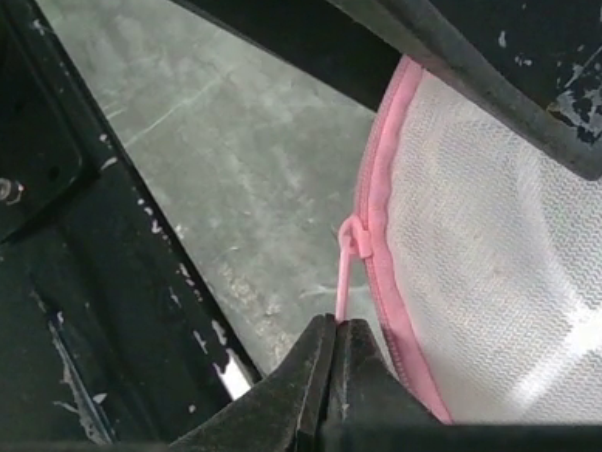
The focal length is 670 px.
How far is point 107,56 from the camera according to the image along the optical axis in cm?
32.1

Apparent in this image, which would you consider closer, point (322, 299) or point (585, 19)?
point (585, 19)

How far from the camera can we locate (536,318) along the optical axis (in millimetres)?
134

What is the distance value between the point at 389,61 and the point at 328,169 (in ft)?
0.329

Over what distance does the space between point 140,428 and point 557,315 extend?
0.188 metres

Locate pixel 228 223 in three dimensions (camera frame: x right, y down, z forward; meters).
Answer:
(-0.029, -0.001, 0.278)

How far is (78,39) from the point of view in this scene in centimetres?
32.9

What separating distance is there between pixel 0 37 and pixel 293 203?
16.8 cm

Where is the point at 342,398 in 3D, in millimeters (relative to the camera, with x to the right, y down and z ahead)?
(6, 25, 95)

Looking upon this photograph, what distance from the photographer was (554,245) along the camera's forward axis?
0.436 feet

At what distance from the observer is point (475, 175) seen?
0.138 metres

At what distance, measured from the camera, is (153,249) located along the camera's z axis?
0.936 feet

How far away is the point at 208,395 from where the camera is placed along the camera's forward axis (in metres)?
0.262

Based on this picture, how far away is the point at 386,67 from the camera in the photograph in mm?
170

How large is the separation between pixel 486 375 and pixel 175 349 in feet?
0.531

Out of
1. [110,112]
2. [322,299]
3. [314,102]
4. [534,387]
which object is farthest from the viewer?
[110,112]

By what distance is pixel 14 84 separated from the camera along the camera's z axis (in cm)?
32.3

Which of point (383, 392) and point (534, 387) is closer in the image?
point (383, 392)

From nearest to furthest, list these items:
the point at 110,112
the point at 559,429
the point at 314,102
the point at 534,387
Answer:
the point at 559,429 < the point at 534,387 < the point at 314,102 < the point at 110,112

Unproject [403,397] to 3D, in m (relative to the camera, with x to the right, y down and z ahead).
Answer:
(0.015, 0.024, 0.094)

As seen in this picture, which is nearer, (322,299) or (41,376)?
(322,299)

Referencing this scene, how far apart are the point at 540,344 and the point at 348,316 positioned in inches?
4.74

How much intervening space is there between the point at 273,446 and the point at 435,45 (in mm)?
53
